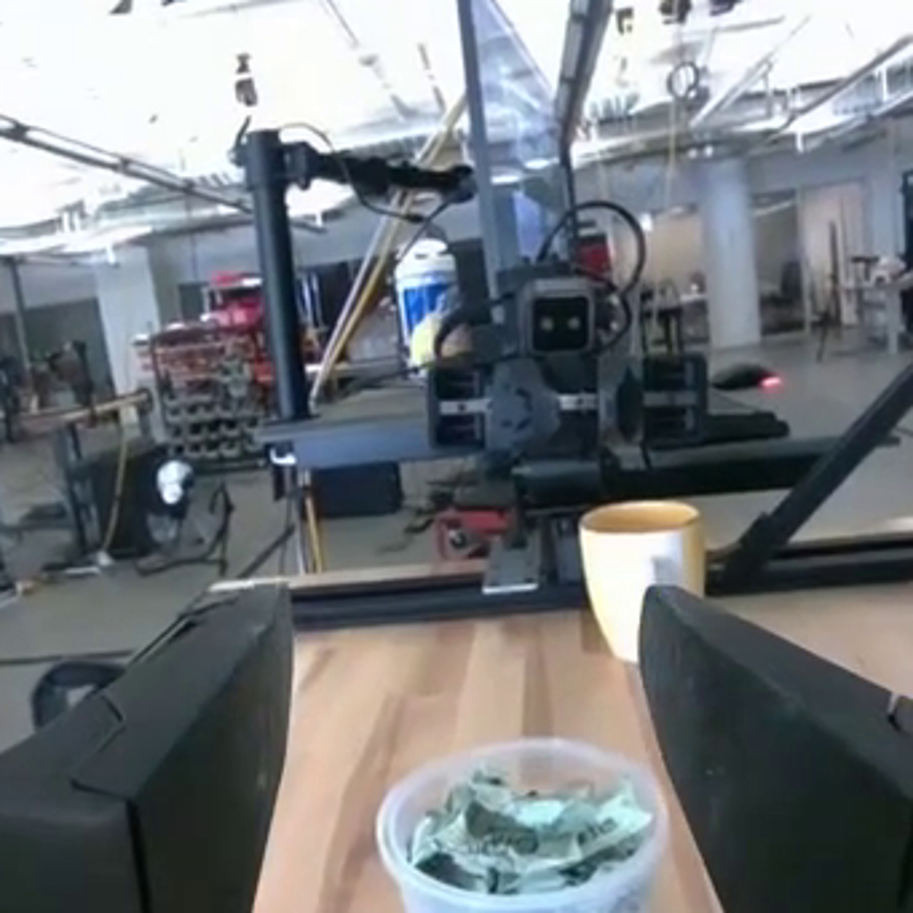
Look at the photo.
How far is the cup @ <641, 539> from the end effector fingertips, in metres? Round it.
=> 0.45
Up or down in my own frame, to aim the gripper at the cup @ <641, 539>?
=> down
